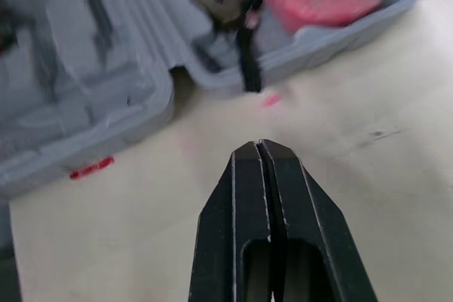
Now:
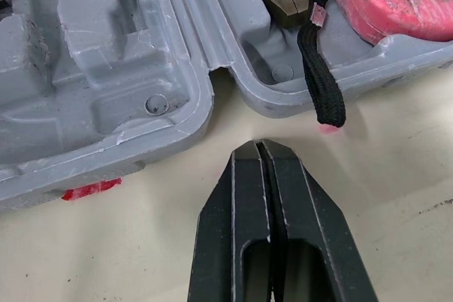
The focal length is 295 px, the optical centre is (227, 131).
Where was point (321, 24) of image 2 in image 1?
[254, 26]
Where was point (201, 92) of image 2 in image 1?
[164, 83]
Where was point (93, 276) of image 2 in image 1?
[100, 230]
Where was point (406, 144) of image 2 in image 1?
[328, 107]
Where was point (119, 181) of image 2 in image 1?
[112, 159]
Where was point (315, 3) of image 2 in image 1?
[248, 11]
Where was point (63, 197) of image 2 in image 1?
[71, 175]
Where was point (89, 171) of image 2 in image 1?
[88, 147]
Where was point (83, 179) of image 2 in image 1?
[86, 155]
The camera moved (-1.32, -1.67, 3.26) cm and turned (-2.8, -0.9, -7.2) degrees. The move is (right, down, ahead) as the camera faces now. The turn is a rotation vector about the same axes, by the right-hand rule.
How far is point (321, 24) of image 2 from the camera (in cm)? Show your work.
Same point in image 1: (254, 26)
Lens distortion: small
Without the rotation = (254, 26) rotated by (2.8, 0.9, 7.2) degrees = (273, 14)
Disparity in x = 273 - 321 = -48 px
Pixels from centre = 273 - 227 = 46 px
Depth = (focal length * move right - pixels from centre * move ahead) / disparity = (295 * (-1.32) - 46 * 3.26) / (-48) = (-389.4 - 149.96) / (-48) = -539.36 / (-48) = 11.2 cm
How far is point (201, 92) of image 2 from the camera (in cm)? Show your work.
Same point in image 1: (164, 83)
Lens distortion: small
Without the rotation = (164, 83) rotated by (2.8, 0.9, 7.2) degrees = (176, 61)
Disparity in y = 61 - 92 = -31 px
Pixels from centre = 61 - 131 = -70 px
Depth = (focal length * move down - pixels from centre * move ahead) / disparity = (295 * (-1.67) - (-70) * 3.26) / (-31) = (-492.65 - (-228.2)) / (-31) = -264.45 / (-31) = 8.5 cm
